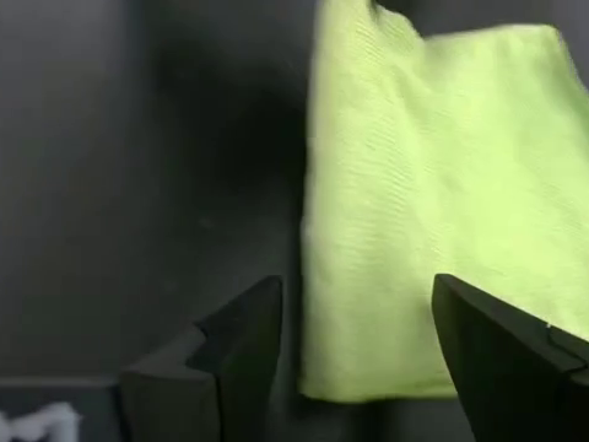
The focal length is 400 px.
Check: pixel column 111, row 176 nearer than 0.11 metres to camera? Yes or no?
No

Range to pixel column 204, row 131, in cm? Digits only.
17

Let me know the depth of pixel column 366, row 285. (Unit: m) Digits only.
0.12

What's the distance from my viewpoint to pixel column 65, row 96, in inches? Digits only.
7

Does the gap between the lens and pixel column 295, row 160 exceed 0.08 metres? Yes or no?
Yes

